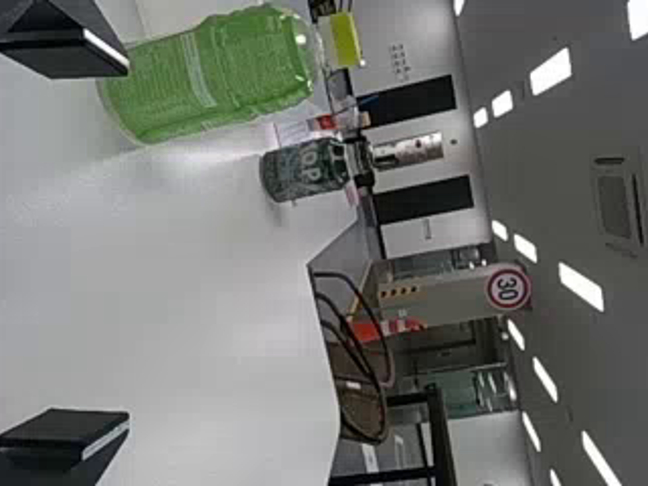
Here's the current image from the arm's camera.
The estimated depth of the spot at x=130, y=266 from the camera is 27.1cm.
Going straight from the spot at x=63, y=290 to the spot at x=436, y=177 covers 820.7cm.
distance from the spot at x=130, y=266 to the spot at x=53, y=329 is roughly 6.8cm
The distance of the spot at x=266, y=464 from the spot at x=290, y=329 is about 16.8cm.
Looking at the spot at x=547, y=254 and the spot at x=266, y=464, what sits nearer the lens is the spot at x=266, y=464.
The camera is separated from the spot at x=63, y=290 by 21.9cm.
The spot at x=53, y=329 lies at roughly 20.9cm from the camera.
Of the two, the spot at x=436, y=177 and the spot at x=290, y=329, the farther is the spot at x=436, y=177.
